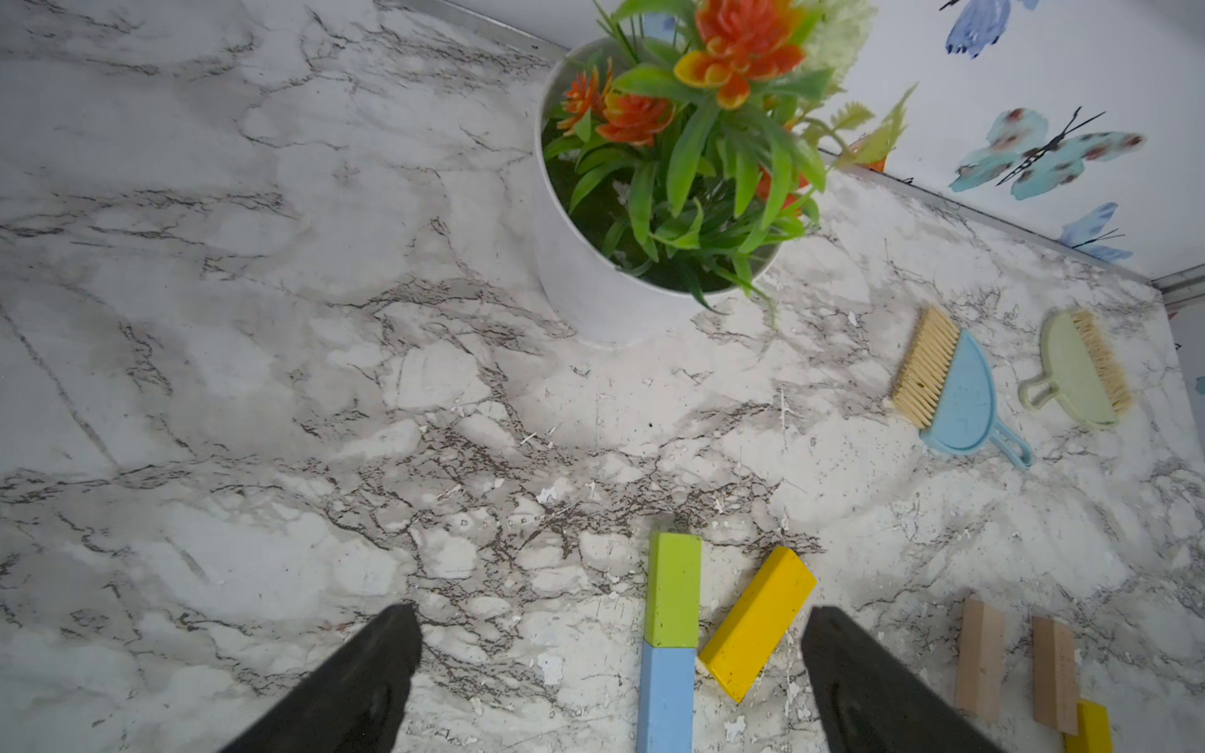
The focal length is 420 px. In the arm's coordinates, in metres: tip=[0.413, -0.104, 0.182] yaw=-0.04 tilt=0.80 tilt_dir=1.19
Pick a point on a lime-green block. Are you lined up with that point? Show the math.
Lime-green block: at (675, 553)
Spot straight below the gripper: (515, 553)
Error right in the image ≈ 0.096 m
Error up in the image ≈ -0.001 m
Image right, in the arm's axes = (cos(yaw), sin(yaw)) = (cos(-0.04), sin(-0.04)) = (0.999, -0.040)
Image up, in the arm's axes = (-sin(yaw), cos(yaw)) = (0.040, 0.999)
Move = error right · image right + error up · image up = 0.096 · (0.999, -0.040) + (-0.001) · (0.040, 0.999) = (0.096, -0.005) m
New position = tip + move = (0.413, -0.104) + (0.096, -0.005) = (0.509, -0.109) m
Distance to move = √(0.096² + (-0.005)²) = 0.096 m
Lined up (within 0.02 m)? 0.096 ≥ 0.02, so no
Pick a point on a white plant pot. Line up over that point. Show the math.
White plant pot: at (617, 309)
Spot straight below the gripper: (515, 553)
Error right in the image ≈ 0.033 m
Error up in the image ≈ 0.112 m
Image right, in the arm's axes = (cos(yaw), sin(yaw)) = (cos(-0.04), sin(-0.04)) = (0.999, -0.040)
Image up, in the arm's axes = (-sin(yaw), cos(yaw)) = (0.040, 0.999)
Move = error right · image right + error up · image up = 0.033 · (0.999, -0.040) + 0.112 · (0.040, 0.999) = (0.037, 0.111) m
New position = tip + move = (0.413, -0.104) + (0.037, 0.111) = (0.450, 0.007) m
Distance to move = √(0.037² + 0.111²) = 0.117 m
Lined up to begin with (within 0.02 m)? 0.117 ≥ 0.02, so no
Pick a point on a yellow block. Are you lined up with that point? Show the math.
Yellow block: at (742, 644)
Spot straight below the gripper: (515, 553)
Error right in the image ≈ 0.141 m
Error up in the image ≈ -0.052 m
Image right, in the arm's axes = (cos(yaw), sin(yaw)) = (cos(-0.04), sin(-0.04)) = (0.999, -0.040)
Image up, in the arm's axes = (-sin(yaw), cos(yaw)) = (0.040, 0.999)
Move = error right · image right + error up · image up = 0.141 · (0.999, -0.040) + (-0.052) · (0.040, 0.999) = (0.139, -0.058) m
New position = tip + move = (0.413, -0.104) + (0.139, -0.058) = (0.552, -0.162) m
Distance to move = √(0.139² + (-0.058)²) = 0.151 m
Lined up (within 0.02 m)? 0.151 ≥ 0.02, so no
